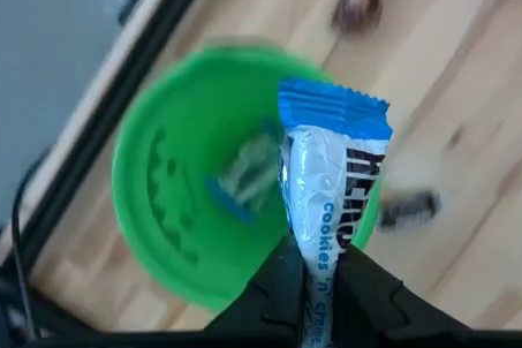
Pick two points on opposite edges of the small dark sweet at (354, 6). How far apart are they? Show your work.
Physical span ≈ 3.8 cm
Endpoints: (337, 6), (380, 6)
Span in pixels = 380 - 337 = 43 px
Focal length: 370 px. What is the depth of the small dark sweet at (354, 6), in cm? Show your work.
Distance from the camera = focal length * physical span / span in pixels = 370 * 3.8 / 43 = 32.7 cm
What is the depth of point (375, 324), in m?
0.06
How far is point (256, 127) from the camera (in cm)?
34.3
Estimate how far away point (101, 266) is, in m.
0.38
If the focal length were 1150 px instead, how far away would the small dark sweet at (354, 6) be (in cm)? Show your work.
Distance from the camera = focal length * physical span / span in pixels = 1150 * 3.8 / 43 = 101.6 cm
